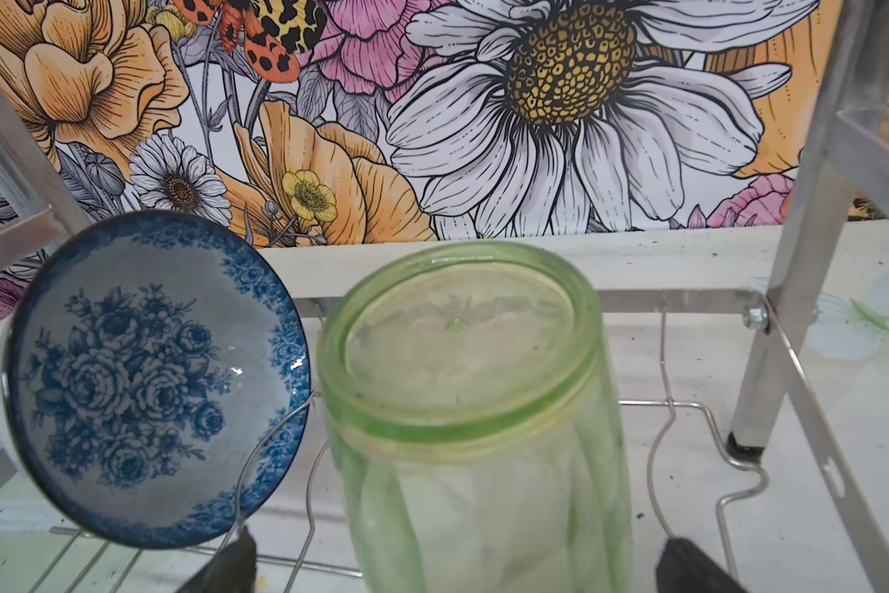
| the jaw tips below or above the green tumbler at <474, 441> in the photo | Below |
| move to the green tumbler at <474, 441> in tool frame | Right: 0 centimeters, up: 3 centimeters, back: 0 centimeters |
